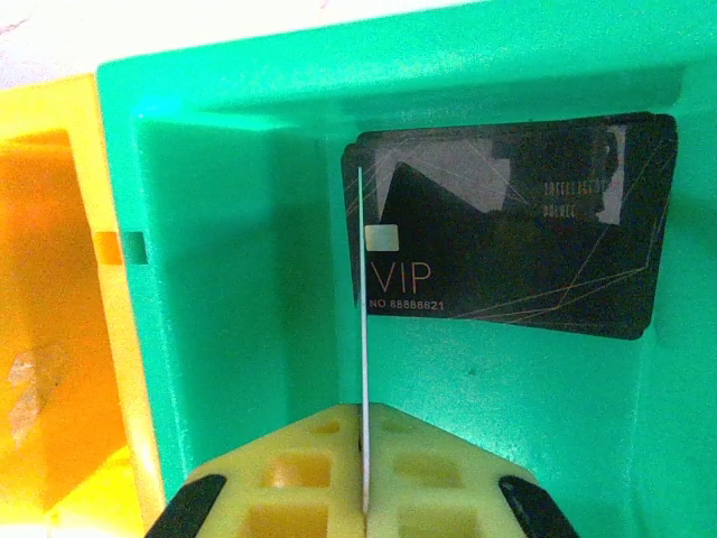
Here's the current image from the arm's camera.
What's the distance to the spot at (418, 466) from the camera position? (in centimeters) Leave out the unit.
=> 7.2
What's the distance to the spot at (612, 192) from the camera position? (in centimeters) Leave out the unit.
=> 11.3
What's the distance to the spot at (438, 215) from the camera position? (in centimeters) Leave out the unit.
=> 13.2
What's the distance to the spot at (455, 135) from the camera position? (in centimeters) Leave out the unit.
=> 12.3
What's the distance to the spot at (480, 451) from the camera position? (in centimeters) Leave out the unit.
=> 7.1
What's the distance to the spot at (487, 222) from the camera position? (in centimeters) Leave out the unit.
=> 12.7
